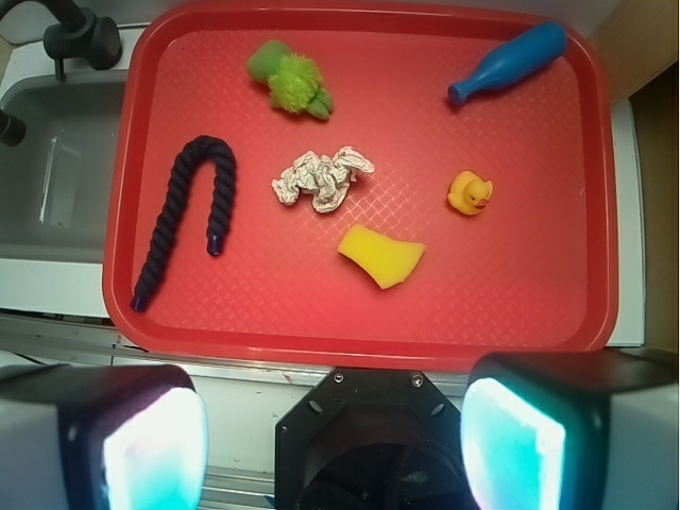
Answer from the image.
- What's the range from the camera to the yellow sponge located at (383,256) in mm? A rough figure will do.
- ~270 millimeters.
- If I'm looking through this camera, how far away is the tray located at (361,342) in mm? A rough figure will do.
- ~280 millimeters.
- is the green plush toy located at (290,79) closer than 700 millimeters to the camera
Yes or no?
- Yes.
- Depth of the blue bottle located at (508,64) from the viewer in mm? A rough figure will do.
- ~275 millimeters.
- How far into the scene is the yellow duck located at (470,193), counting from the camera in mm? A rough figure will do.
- ~274 millimeters.
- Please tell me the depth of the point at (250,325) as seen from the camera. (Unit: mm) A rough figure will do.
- ~287 millimeters.
